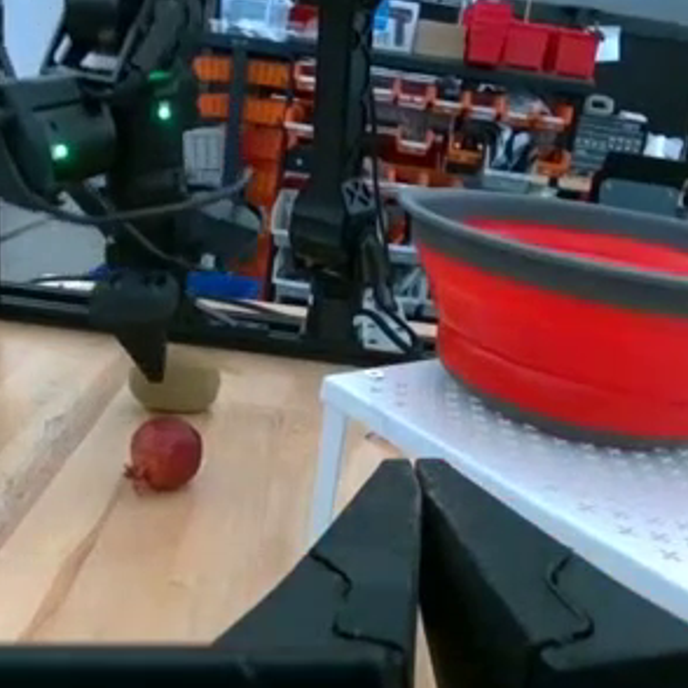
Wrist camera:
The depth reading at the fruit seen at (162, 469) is 48.4 cm.
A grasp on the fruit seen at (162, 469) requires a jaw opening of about 4.5 cm.
